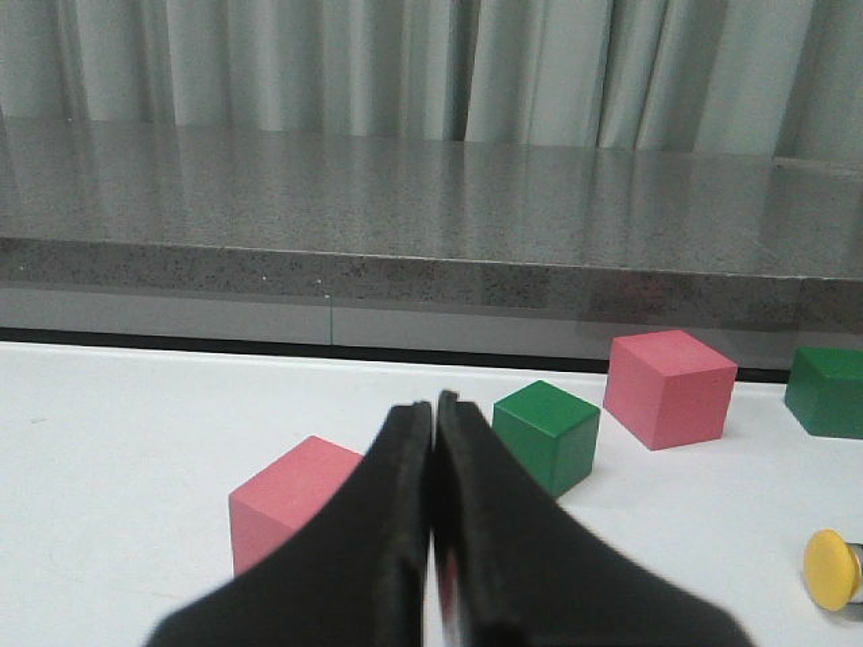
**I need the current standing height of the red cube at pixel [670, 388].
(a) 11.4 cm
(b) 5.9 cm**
b

